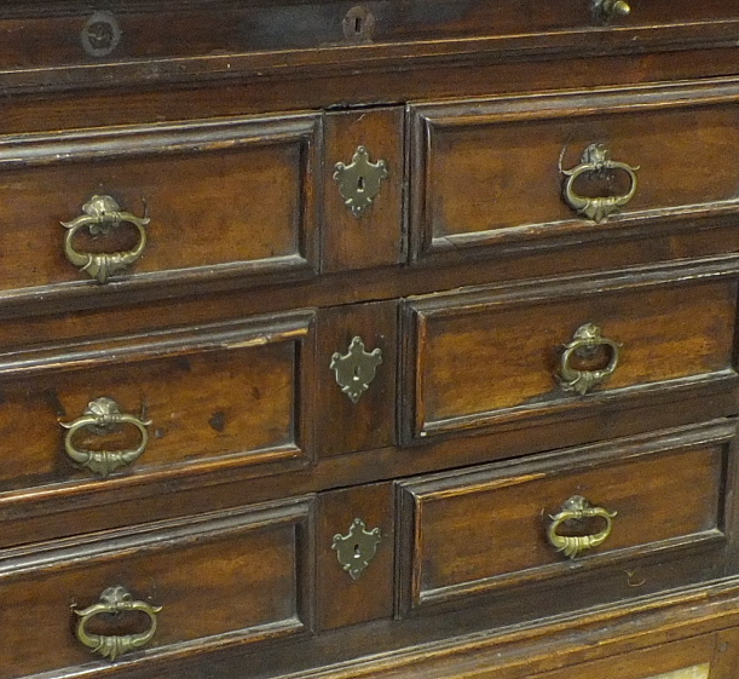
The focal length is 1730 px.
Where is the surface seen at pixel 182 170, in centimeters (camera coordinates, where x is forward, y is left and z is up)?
(175, 19, 17)

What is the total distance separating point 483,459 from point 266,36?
58 centimetres

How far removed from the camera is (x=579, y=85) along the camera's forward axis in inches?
76.8

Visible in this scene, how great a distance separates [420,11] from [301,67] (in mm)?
145

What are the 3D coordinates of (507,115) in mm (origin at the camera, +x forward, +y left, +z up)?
(1899, -148, 241)

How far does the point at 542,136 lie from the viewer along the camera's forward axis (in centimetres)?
194

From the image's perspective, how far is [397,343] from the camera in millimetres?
1933

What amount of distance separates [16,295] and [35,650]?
40 cm

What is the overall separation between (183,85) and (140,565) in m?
0.52

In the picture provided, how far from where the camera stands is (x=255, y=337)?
6.04 feet

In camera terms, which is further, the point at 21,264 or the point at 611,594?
the point at 611,594

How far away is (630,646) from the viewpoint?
7.09ft

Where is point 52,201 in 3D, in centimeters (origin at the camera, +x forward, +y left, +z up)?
(169, 31, 14)

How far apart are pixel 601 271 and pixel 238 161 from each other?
0.49 metres

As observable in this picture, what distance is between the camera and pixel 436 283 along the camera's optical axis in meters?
1.93

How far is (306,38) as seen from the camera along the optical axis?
1.77 m

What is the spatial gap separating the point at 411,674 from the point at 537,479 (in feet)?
0.91

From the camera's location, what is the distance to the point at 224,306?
5.97ft

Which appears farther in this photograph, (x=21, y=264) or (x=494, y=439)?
(x=494, y=439)

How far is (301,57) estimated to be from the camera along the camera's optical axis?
5.80 ft

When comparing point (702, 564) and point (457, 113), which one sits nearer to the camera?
point (457, 113)
